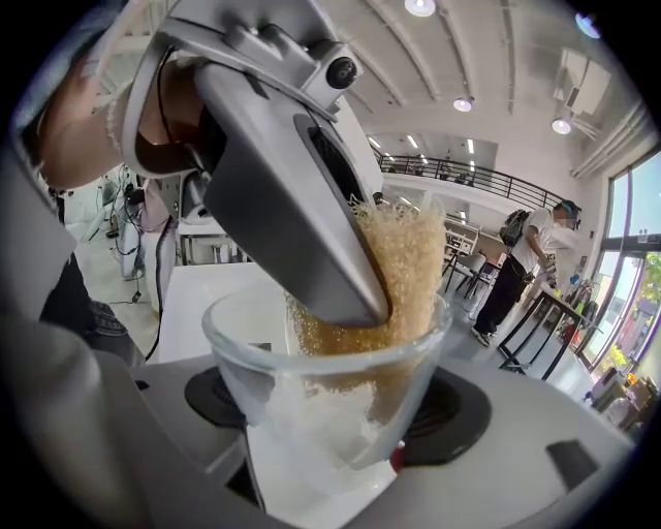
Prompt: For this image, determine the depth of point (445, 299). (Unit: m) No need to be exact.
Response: Approximately 1.92 metres

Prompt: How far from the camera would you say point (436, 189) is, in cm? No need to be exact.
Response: Approximately 441 centimetres

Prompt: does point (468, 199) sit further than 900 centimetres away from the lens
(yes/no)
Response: No

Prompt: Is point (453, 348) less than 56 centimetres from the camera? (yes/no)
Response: No

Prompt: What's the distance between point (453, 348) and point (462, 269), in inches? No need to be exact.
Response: Approximately 65 inches

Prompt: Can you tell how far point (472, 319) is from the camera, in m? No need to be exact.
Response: Approximately 1.51 metres

